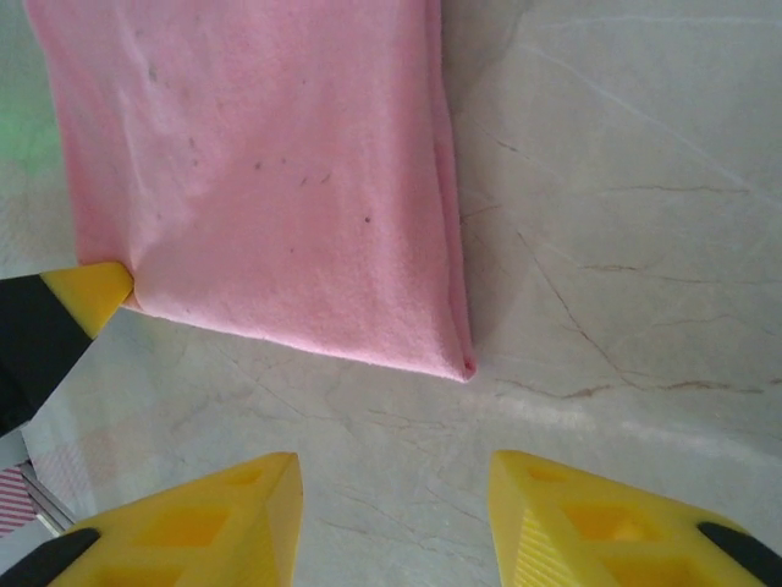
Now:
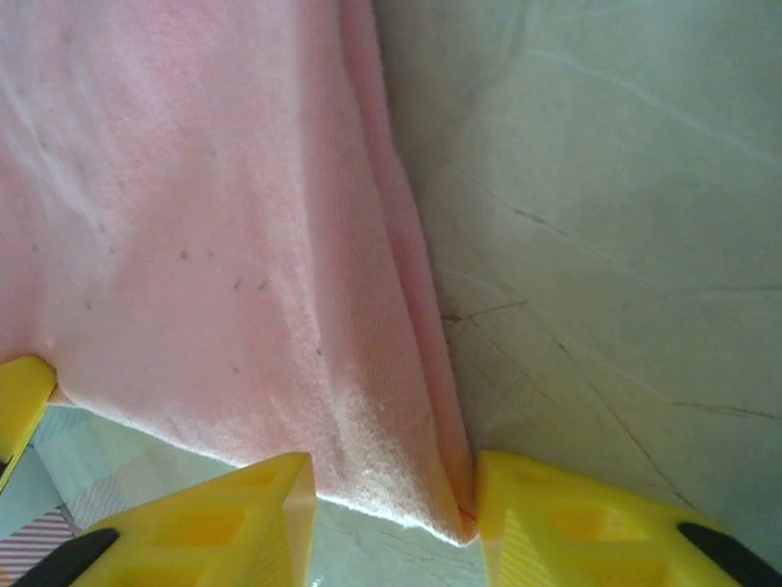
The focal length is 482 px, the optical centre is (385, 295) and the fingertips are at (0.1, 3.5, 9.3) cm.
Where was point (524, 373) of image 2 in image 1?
[493, 256]
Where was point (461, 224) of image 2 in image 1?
[464, 152]
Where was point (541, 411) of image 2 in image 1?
[501, 282]
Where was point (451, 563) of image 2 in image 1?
[423, 425]
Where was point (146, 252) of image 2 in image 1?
[225, 164]
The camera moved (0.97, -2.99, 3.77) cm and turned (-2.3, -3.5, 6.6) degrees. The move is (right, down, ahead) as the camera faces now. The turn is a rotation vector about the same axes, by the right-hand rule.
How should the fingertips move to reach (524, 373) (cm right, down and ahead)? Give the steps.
In image 1: (493, 256)
Lens distortion: small
Without the rotation = (493, 256) rotated by (2.3, 3.5, -6.6) degrees = (518, 222)
Disparity in y = 222 - 373 = -151 px
Pixels from centre = 222 - 295 = -73 px
Depth = (focal length · move down - pixels from centre · move ahead) / disparity = (482 · (-2.99) - (-73) · 3.77) / (-151) = (-1441.18 - (-275.21)) / (-151) = -1165.97 / (-151) = 7.7 cm
Right of the camera = (x - centre x) · depth / focal length = (524 - 385) · 7.7 / 482 = 2.2 cm
Down from the camera = (y - centre y) · depth / focal length = (373 - 295) · 7.7 / 482 = 1.2 cm
Offset = (right, down, depth) - fingertips = (2.2, 1.2, 7.7) - (0.1, 3.5, 9.3) = (2.1, -2.3, -1.6) cm
Between the fingers? no
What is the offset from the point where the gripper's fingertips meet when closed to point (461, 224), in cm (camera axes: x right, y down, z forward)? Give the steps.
In image 1: (464, 152)
Lens distortion: small
Without the rotation = (464, 152) rotated by (2.3, 3.5, -6.6) degrees = (477, 119)
Disparity in y = 119 - 224 = -105 px
Pixels from centre = 119 - 295 = -176 px
Depth = (focal length · move down - pixels from centre · move ahead) / disparity = (482 · (-2.99) - (-176) · 3.77) / (-105) = (-1441.18 - (-663.52)) / (-105) = -777.66 / (-105) = 7.4 cm
Right of the camera = (x - centre x) · depth / focal length = (461 - 385) · 7.4 / 482 = 1.2 cm
Down from the camera = (y - centre y) · depth / focal length = (224 - 295) · 7.4 / 482 = -1.1 cm
Offset = (right, down, depth) - fingertips = (1.2, -1.1, 7.4) - (0.1, 3.5, 9.3) = (1.1, -4.6, -1.9) cm
Between the fingers? no
